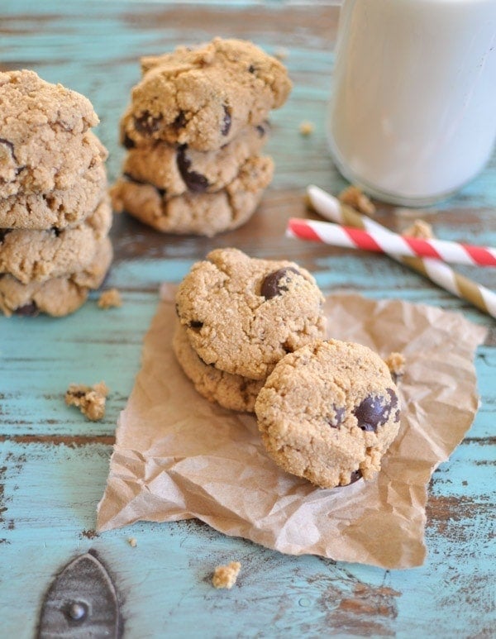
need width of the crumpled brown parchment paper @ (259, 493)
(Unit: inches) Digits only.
5.3
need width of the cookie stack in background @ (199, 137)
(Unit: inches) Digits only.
2.5
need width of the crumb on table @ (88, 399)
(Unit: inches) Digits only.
0.6
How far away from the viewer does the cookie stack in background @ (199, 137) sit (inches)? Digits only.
14.8
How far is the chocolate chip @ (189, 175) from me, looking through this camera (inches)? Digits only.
15.3
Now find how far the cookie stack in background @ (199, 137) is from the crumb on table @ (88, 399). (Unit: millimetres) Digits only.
109
